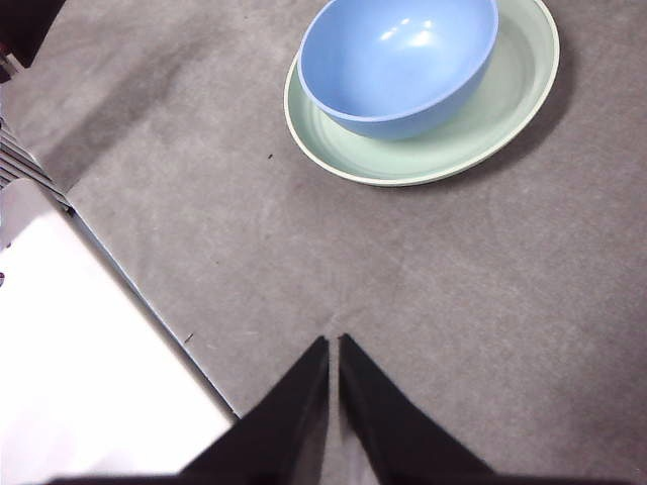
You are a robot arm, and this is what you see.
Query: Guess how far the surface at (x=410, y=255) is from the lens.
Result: Roughly 12.0 inches
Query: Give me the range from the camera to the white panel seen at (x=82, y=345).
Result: Roughly 14.1 inches
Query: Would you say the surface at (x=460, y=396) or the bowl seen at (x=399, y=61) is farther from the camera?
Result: The bowl seen at (x=399, y=61)
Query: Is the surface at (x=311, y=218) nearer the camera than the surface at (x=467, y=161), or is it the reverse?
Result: The surface at (x=467, y=161)
